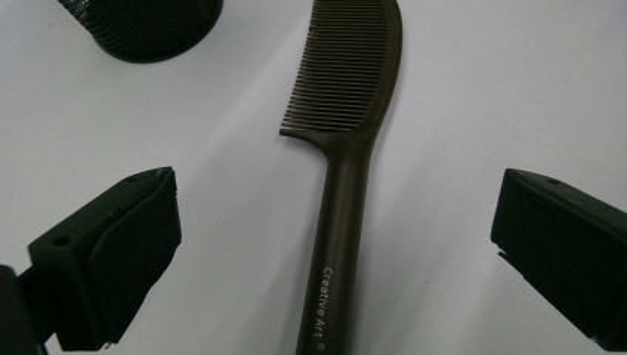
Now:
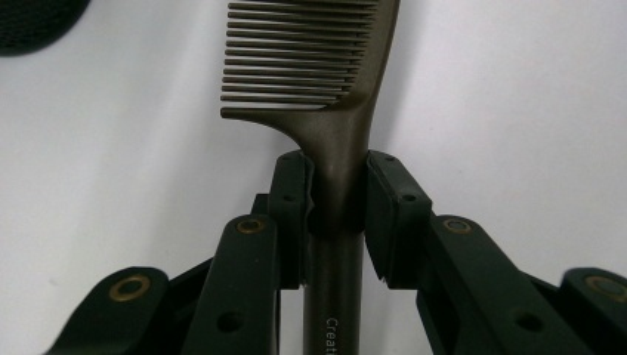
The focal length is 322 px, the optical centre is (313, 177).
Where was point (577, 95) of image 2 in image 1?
[552, 154]
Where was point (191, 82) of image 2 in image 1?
[255, 98]
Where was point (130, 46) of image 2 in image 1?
[220, 70]
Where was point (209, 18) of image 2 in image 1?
[280, 62]
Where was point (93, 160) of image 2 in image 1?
[164, 139]
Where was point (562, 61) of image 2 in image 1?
[538, 129]
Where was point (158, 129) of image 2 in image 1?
[221, 126]
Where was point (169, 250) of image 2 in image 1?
[197, 220]
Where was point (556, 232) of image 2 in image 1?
hidden
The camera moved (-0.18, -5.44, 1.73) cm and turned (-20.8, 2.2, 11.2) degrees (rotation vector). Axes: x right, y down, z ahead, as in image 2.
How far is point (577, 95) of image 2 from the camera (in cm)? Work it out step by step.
Match in image 1: (552, 154)
Lens distortion: small
Corrected for the turn = (552, 154) rotated by (20.8, -2.2, -11.2) degrees = (540, -21)
Shift in y = -21 - 95 = -116 px
Pixels from centre = -21 - 177 = -198 px
Depth = (focal length · move down - pixels from centre · move ahead) / shift = (322 · (-5.44) - (-198) · 1.73) / (-116) = (-1751.68 - (-342.54)) / (-116) = -1409.14 / (-116) = 12.1 cm
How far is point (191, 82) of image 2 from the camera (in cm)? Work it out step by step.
Match in image 1: (255, 98)
Lens distortion: small
Corrected for the turn = (255, 98) rotated by (20.8, -2.2, -11.2) degrees = (201, -28)
Shift in y = -28 - 82 = -110 px
Pixels from centre = -28 - 177 = -205 px
Depth = (focal length · move down - pixels from centre · move ahead) / shift = (322 · (-5.44) - (-205) · 1.73) / (-110) = (-1751.68 - (-354.65)) / (-110) = -1397.03 / (-110) = 12.7 cm
